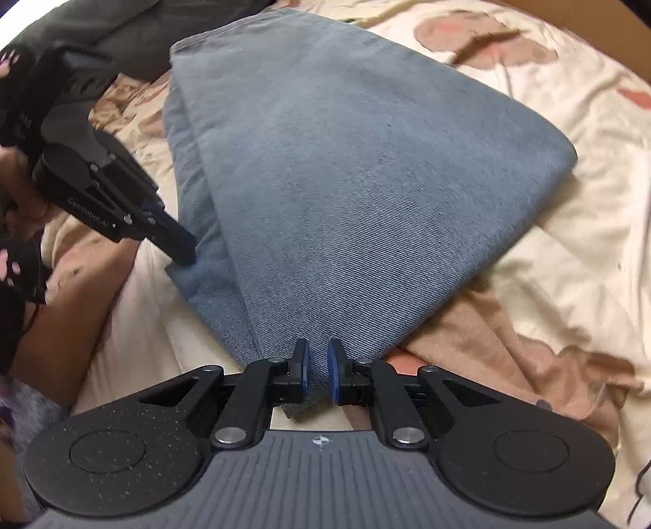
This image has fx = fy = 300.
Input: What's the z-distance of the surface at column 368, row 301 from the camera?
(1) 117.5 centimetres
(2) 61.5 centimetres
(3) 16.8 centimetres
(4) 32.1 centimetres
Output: (3) 16.8 centimetres
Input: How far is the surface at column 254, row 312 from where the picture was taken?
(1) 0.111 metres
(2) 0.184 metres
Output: (2) 0.184 metres
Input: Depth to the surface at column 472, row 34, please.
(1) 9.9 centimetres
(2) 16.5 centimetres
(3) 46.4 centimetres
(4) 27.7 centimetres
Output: (4) 27.7 centimetres
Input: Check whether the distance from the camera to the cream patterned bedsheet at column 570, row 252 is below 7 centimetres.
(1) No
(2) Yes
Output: (1) No
